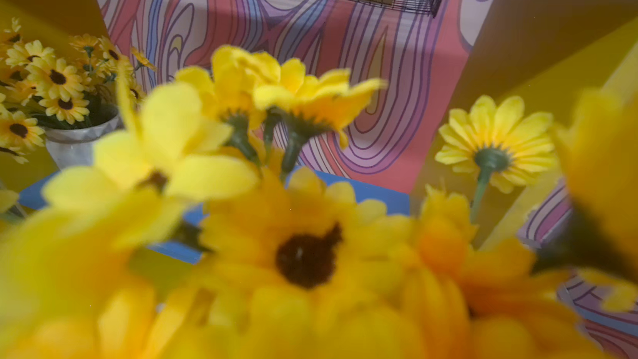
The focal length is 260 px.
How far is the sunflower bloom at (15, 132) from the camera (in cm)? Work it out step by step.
Real size: about 3.5 cm
Opposite edges: (15, 147), (16, 111)
Size in pixels = sqrt((16 - 15)^2 + (147 - 111)^2) = 36 px
Distance = focal length * real size / size in pixels = 260 * 3.5 / 36 = 25.3 cm
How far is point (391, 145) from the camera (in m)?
0.579
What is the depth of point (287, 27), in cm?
50.6
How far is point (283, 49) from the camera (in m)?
0.530
